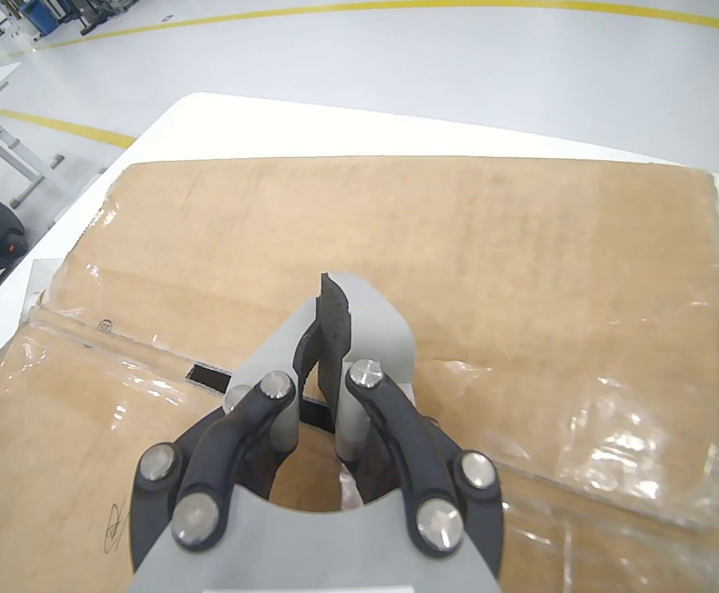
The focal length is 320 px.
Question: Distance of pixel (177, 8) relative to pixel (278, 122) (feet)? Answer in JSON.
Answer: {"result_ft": 12.4}

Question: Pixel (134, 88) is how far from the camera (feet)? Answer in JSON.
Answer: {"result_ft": 7.0}

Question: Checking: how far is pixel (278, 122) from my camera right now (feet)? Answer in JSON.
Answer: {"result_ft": 1.6}

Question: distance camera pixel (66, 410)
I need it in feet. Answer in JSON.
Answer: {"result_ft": 0.4}

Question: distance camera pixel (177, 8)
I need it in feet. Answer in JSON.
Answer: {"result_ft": 9.2}

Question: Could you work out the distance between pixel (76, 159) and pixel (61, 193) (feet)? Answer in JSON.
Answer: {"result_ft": 1.1}

